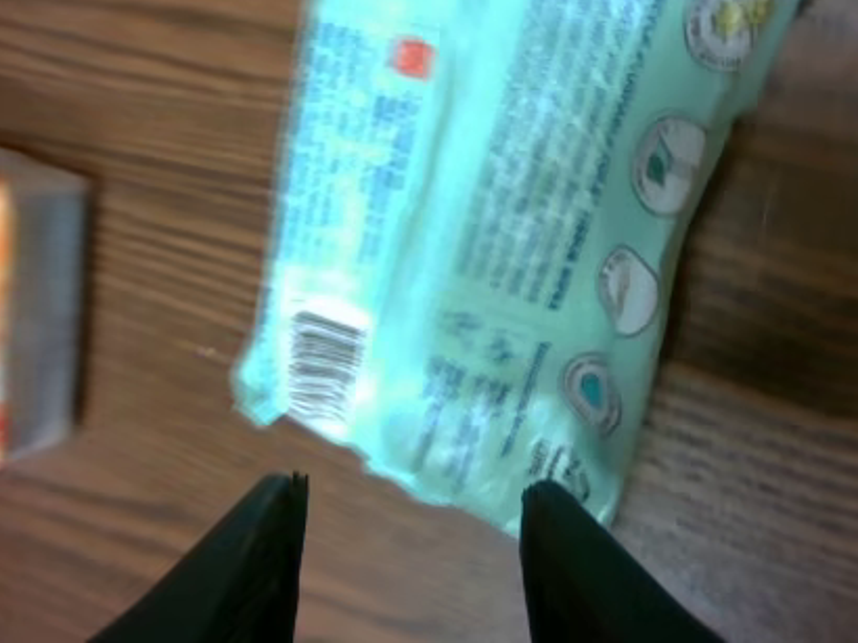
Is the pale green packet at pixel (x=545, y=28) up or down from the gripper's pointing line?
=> In the tool frame, pointing straight at the pale green packet at pixel (x=545, y=28) requires the gripper to move up.
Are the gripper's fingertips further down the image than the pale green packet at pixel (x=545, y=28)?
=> Yes.
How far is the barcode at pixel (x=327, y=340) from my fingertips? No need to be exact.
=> The gap from the gripper tips to the barcode at pixel (x=327, y=340) is around 0.04 metres.
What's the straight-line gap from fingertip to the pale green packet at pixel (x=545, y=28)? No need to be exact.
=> The gap between the jaw tips and the pale green packet at pixel (x=545, y=28) is about 0.07 metres.
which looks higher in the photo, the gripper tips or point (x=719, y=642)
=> The gripper tips are higher in the photo.
